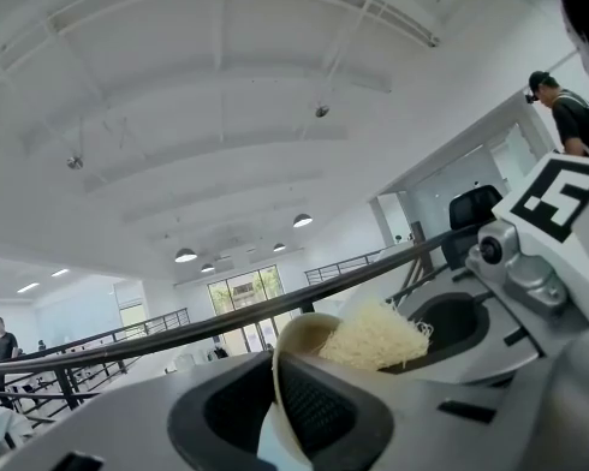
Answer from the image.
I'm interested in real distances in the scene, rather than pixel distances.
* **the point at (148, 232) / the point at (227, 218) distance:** 7.9 feet
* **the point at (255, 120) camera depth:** 9.9 feet
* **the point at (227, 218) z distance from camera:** 17.6 feet
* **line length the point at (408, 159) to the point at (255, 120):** 9.3 feet
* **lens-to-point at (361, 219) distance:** 16.3 feet
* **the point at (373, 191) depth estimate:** 14.0 feet
